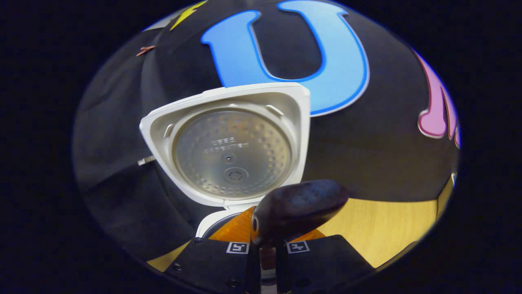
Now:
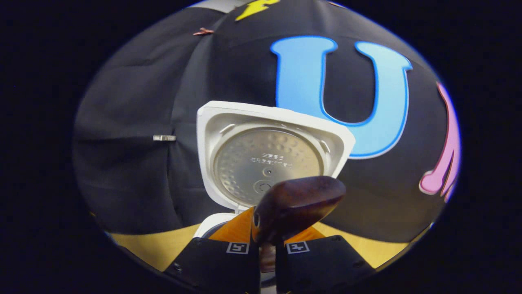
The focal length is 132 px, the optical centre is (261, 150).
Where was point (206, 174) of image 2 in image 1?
[177, 181]
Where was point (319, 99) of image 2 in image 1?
[261, 66]
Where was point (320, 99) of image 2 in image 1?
[262, 67]
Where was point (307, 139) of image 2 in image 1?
[249, 109]
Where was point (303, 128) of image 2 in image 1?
[238, 99]
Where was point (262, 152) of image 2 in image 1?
[210, 140]
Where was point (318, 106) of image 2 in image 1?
[262, 74]
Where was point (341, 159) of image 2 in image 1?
[302, 119]
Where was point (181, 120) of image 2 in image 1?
hidden
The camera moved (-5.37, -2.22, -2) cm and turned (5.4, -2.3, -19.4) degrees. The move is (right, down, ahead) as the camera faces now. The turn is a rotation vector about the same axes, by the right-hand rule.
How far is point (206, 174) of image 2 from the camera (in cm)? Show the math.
Match in image 1: (177, 181)
Lens distortion: too large to triangulate
Estimated depth ≈ 20.6 cm
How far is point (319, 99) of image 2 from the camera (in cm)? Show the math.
Match in image 1: (261, 66)
Lens distortion: too large to triangulate
Estimated depth ≈ 22.0 cm
